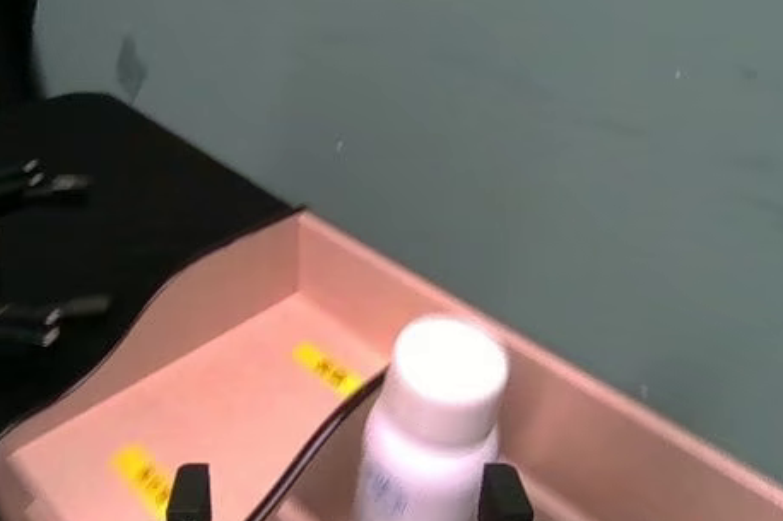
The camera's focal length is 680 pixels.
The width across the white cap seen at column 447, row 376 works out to 1.3 in.
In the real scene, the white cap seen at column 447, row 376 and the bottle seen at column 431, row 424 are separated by 0.6 in, point to point.
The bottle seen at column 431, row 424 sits 7.7 in from the camera.
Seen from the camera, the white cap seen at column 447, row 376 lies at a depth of 7.6 in.
